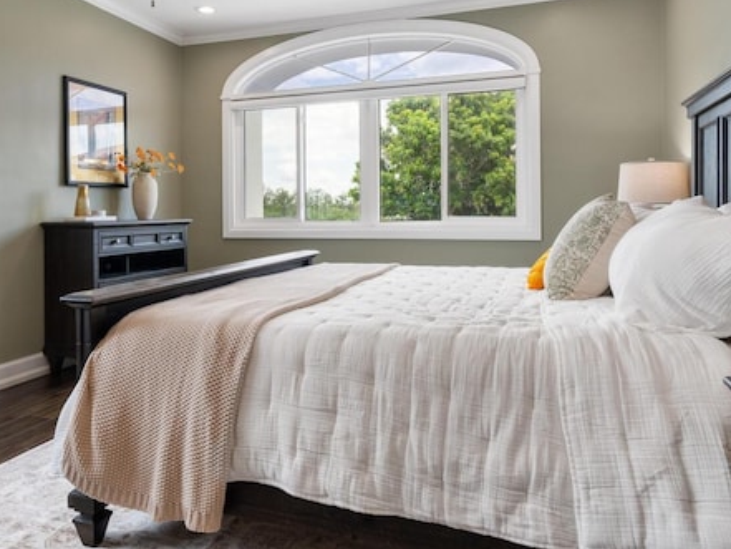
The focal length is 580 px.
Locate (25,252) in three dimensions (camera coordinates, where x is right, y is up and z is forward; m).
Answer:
(-2.28, 0.14, 3.67)

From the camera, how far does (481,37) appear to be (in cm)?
458

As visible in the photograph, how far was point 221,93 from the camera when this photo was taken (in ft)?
17.0

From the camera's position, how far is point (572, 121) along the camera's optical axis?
447 cm

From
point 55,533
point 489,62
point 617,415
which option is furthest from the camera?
point 489,62

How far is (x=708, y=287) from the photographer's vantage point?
1487 mm

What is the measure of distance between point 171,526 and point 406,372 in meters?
1.08

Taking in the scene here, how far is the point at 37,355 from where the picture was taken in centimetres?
381

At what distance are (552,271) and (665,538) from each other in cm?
105

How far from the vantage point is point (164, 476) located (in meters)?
1.66

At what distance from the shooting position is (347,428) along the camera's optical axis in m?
1.57

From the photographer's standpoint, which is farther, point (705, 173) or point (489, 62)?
point (489, 62)

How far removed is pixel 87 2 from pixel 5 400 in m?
2.88

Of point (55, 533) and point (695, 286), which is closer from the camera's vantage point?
point (695, 286)

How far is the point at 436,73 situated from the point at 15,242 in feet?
11.3

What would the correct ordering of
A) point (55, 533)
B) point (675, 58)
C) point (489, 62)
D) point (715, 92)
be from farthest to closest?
point (489, 62)
point (675, 58)
point (715, 92)
point (55, 533)

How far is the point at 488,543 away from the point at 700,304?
0.79 m

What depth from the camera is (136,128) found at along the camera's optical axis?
466cm

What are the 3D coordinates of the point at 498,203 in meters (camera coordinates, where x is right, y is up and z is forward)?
(1.06, 0.59, 4.77)

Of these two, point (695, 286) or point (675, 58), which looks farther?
point (675, 58)

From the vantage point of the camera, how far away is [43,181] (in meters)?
3.76

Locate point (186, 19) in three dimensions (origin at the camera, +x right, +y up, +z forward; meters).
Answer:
(-1.55, 2.21, 4.72)

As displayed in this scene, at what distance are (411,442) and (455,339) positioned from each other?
0.94ft
